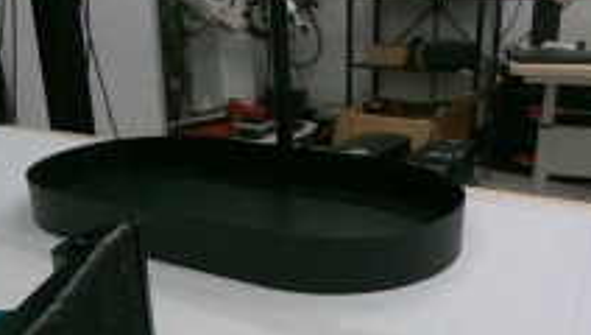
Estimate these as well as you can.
- What is the distance between the camera and the tray near (296, 261)?
a) 0.29 meters
b) 0.16 meters
- a
- How far back from the lens is the spot at pixel (132, 1)?
a) 4.31 meters
b) 2.30 meters
- b
- The tray near (296, 261) is how far from the spot at pixel (221, 244)?
a) 0.02 meters
b) 0.08 meters
c) 0.04 meters
d) 0.16 meters
- c
- Distance from the spot at pixel (132, 1) to the spot at pixel (327, 138)?
a) 1.97 meters
b) 1.00 meters
c) 0.51 meters
d) 3.88 meters
- b
- How far from the camera would you say the spot at pixel (221, 244) is?
a) 0.31 meters
b) 0.58 meters
- a
- By what amount is the spot at pixel (204, 18) deeper than the spot at pixel (266, 277)?
a) 2.61 meters
b) 1.66 meters
- a
- Please verify whether the lens is less than 0.21 meters from the spot at pixel (9, 221).
a) No
b) Yes
- a
- What distance is the spot at pixel (327, 138) from the camera at?
a) 2.79 meters
b) 5.14 meters
- a
